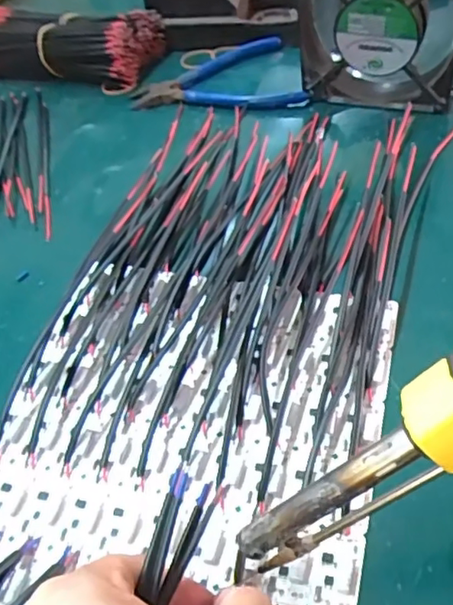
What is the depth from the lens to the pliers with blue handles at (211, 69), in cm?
50.4
